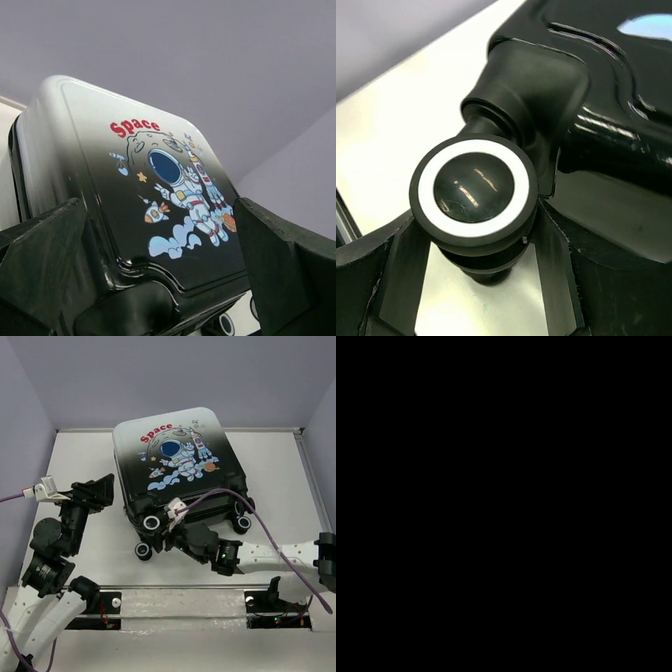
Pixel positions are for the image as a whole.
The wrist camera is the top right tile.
my fingertips and the wheel at pixel 473,188, less than 0.017 m apart?
A: No
B: Yes
A
